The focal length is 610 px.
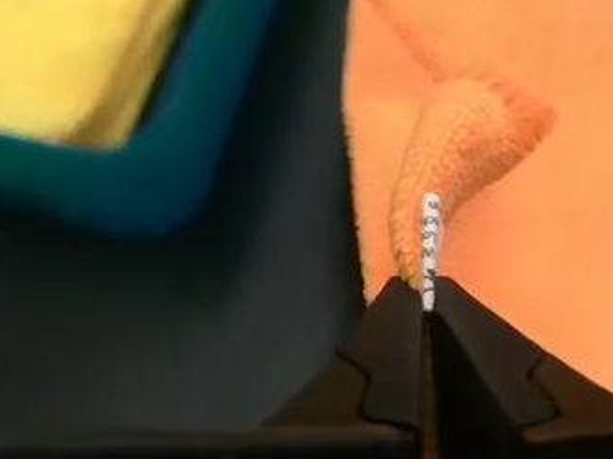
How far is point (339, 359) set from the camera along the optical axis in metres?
0.075

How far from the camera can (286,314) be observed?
20.2 cm

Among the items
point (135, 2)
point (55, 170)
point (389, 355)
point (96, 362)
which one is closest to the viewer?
point (389, 355)

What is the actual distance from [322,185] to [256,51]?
6.6cm

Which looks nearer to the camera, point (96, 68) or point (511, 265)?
point (511, 265)

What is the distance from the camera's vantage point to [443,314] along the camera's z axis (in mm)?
88

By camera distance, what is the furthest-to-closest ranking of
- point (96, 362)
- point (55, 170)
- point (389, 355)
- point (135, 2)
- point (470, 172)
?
point (135, 2) > point (96, 362) > point (55, 170) > point (470, 172) > point (389, 355)

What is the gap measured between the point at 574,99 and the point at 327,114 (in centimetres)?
9.2

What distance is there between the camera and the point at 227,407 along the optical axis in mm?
190

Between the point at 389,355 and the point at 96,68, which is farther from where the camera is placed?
the point at 96,68

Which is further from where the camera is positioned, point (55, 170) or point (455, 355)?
point (55, 170)

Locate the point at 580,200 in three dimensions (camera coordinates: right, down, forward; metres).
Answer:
(0.083, -0.009, 0.176)

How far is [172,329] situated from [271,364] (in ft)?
0.112

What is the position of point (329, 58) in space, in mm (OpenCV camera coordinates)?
(10, -71, 249)

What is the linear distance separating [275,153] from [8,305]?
0.102 meters

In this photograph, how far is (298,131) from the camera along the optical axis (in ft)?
0.766

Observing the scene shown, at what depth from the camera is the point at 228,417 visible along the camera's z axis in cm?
18.8

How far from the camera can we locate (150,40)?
0.235 metres

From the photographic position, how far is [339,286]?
0.205 metres

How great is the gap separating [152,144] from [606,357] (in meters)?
0.137

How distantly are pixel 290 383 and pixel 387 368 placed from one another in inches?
4.96

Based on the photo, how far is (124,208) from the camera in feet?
0.603

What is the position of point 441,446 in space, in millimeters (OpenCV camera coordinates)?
(20, 32, 90)
